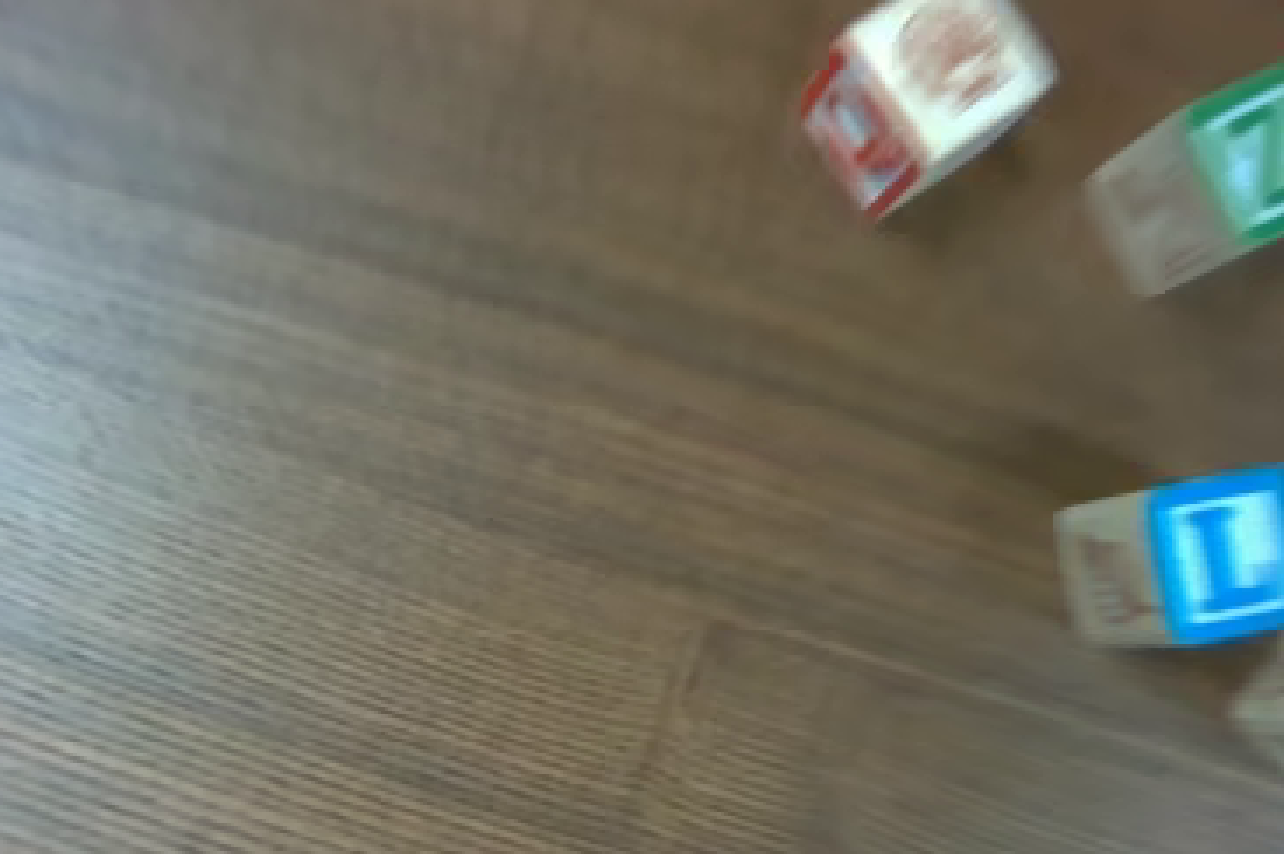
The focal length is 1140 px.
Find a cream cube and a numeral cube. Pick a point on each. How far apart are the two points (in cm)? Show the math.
Cream cube: at (935, 75), depth ≈ 20.8 cm
Numeral cube: at (1240, 169), depth ≈ 21.3 cm
Gap across the image ≈ 6.1 cm
Depth gap = 21.3 - 20.8 = 0.5 cm
Total distance = √(gap across the image² + depth gap²) = √(6.1² + 0.5²) = 6.1 cm
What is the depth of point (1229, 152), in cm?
21.3
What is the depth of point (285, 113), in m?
0.221
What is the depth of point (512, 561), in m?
0.222
